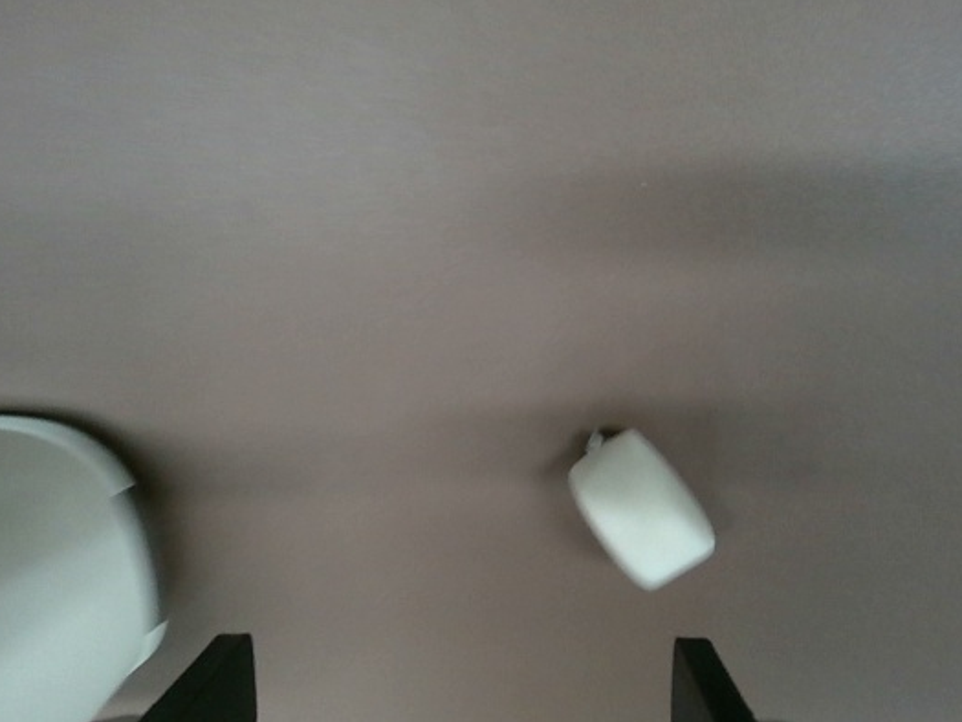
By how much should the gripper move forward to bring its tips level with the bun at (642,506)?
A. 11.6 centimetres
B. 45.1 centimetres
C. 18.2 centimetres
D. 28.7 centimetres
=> A
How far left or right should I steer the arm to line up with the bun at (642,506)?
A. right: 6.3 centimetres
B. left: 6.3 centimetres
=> A
